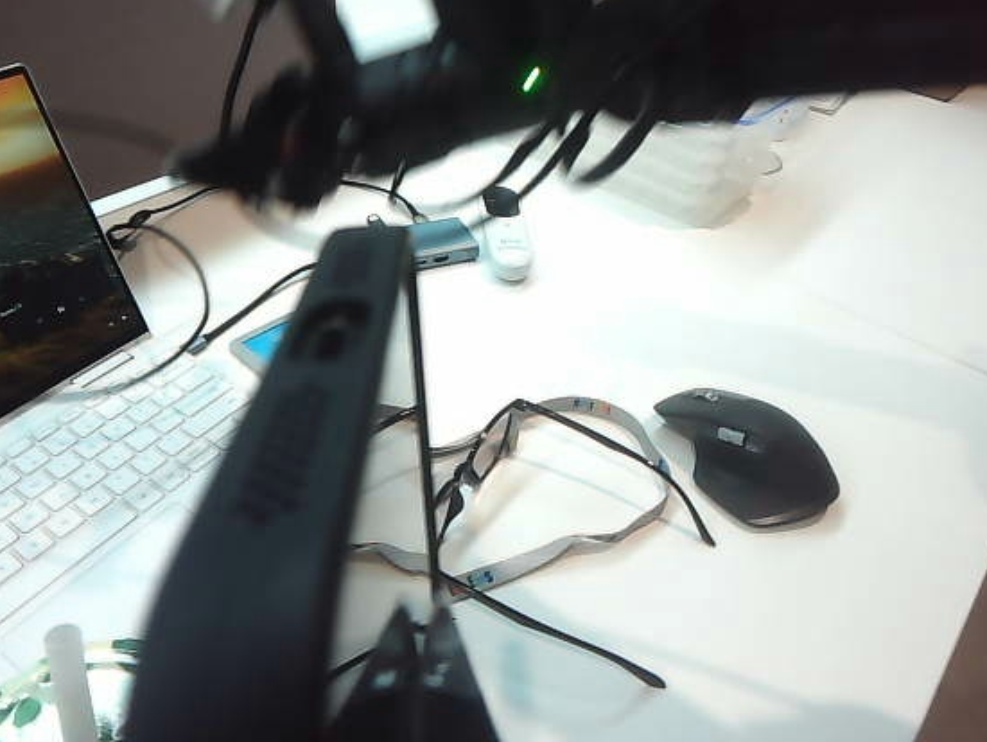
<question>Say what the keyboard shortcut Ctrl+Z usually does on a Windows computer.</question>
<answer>Undoes the last action</answer>
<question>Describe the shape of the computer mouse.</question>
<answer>It has a curved, asymmetrical shape with a rounded back.</answer>
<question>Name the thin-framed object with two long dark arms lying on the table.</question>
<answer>It is a pair of glasses.</answer>
<question>narrower than 10cm, the black mouse near x=749, y=455?</question>
<answer>yes</answer>
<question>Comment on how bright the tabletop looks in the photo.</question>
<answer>The tabletop is very bright and looks washed out in places.</answer>
